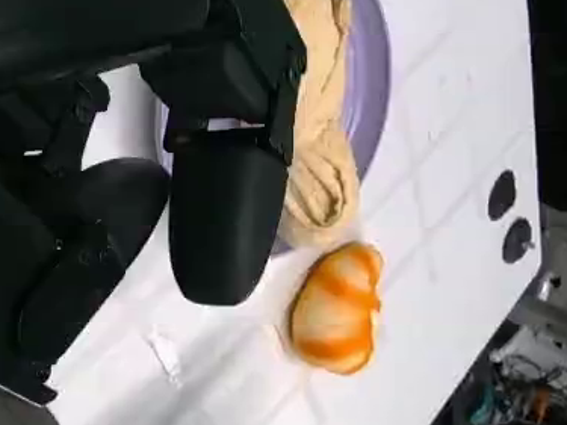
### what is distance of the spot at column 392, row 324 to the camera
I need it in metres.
0.558 m.

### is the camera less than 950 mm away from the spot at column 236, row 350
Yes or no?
Yes.

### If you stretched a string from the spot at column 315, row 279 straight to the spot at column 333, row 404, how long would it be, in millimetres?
138 mm.

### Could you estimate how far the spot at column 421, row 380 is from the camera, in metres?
0.631 m.

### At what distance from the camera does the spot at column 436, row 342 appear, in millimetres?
633 mm.

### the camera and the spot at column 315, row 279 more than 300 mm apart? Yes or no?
Yes.

